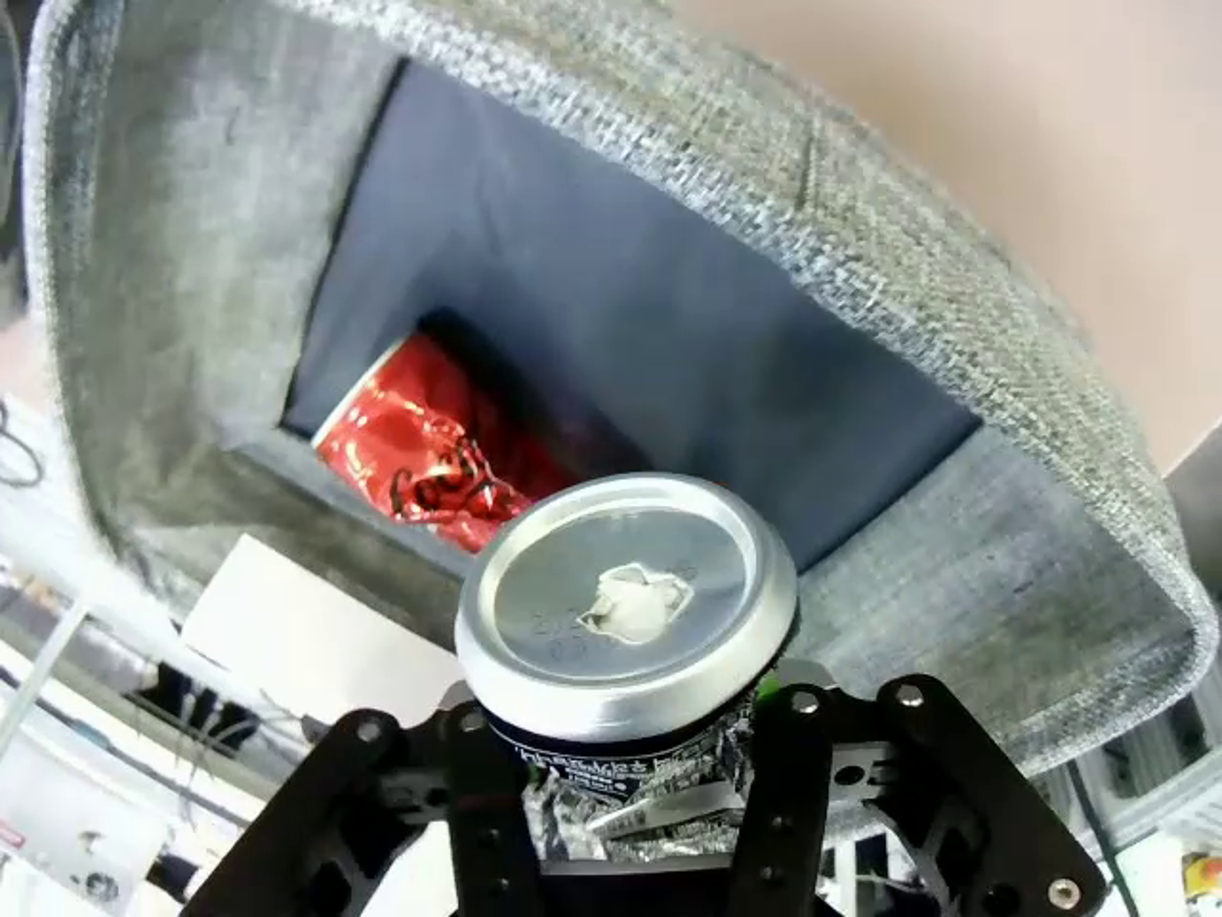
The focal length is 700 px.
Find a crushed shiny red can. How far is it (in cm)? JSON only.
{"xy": [430, 449], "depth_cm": 19.3}
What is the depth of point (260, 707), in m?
0.699
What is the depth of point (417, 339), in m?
0.197
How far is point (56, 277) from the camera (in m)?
0.116
